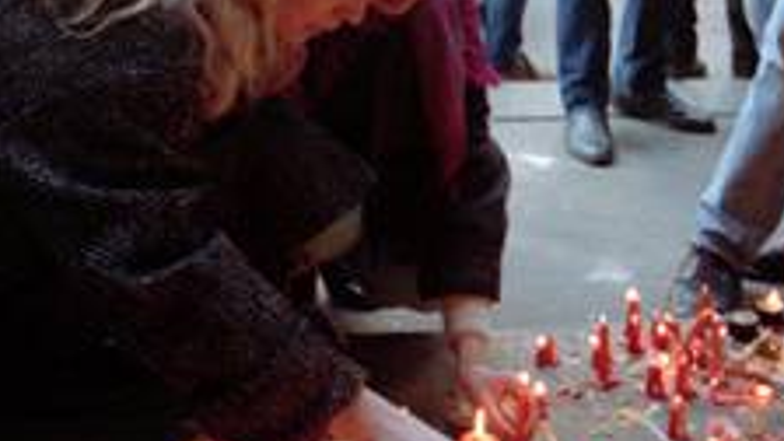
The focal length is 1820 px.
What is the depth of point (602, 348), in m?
3.746
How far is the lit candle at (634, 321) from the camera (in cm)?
390.8
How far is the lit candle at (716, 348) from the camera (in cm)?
381.2
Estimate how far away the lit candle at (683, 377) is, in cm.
367.4
